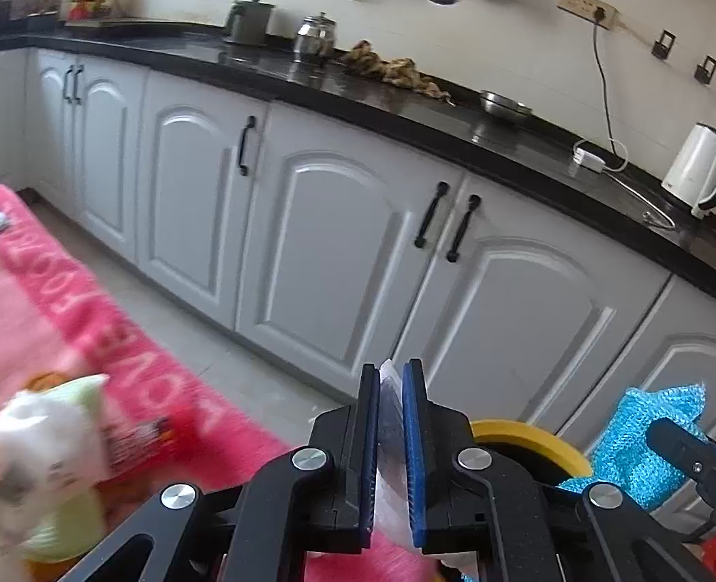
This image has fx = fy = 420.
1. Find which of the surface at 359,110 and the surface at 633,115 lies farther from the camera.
surface at 633,115
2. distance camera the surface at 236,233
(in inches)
36.2
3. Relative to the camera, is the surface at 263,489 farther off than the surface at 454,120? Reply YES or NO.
NO
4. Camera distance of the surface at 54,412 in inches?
6.8
